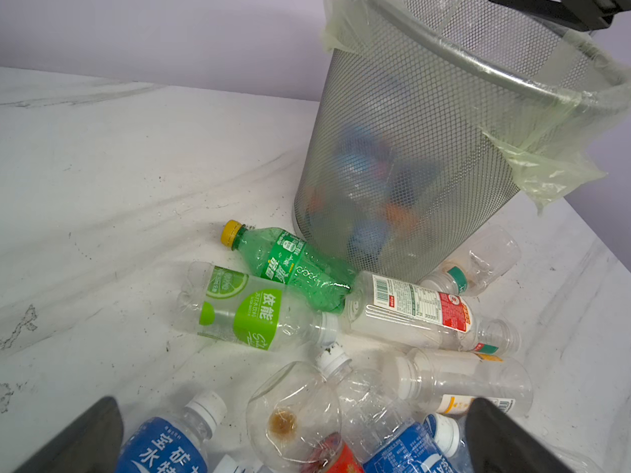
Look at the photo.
Ranked by vertical place in the image, with rank 1 nearest the top edge, which of the blue-labelled bottle at column 162, row 469 or the yellow cap at column 231, row 234 has the higher-numbered rank?
The blue-labelled bottle
Would the yellow cap at column 231, row 234 need a longer hook than the blue-labelled bottle at column 162, row 469 to pull it in to the camera?
Yes
Would the camera flash's light be stronger by the time it reached the yellow cap at column 231, row 234 than at the blue-labelled bottle at column 162, row 469?
No
Were the blue-labelled bottle at column 162, row 469 exchanged with an item placed at the very middle of the picture, in which direction, left or right, would the item be carried?
Left
